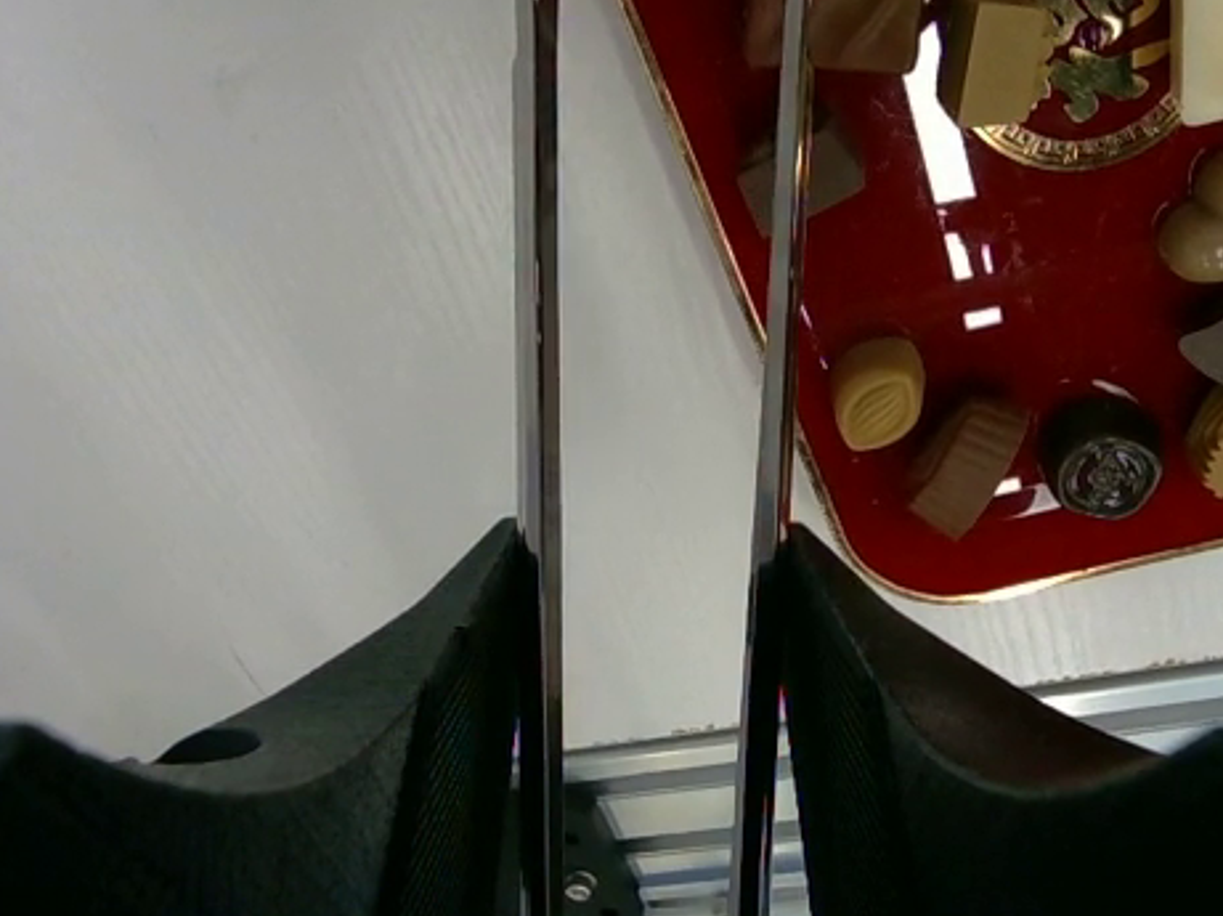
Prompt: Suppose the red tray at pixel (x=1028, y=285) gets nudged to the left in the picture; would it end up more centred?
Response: yes

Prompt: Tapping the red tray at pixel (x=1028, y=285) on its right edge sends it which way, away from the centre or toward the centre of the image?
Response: toward the centre

